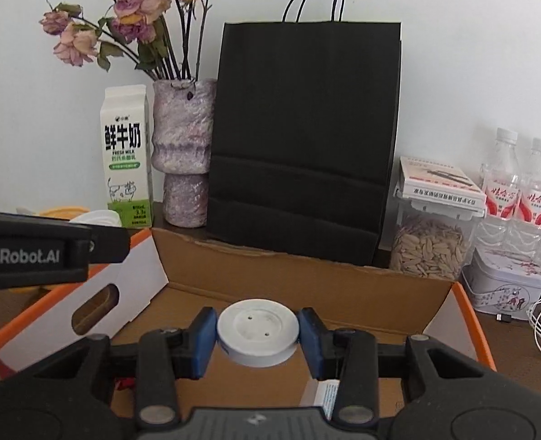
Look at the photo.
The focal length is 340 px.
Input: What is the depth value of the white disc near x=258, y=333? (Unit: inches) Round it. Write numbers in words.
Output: five inches
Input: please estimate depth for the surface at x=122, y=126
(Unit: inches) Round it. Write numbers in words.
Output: nineteen inches
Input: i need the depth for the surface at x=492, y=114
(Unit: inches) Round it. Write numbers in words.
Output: sixteen inches
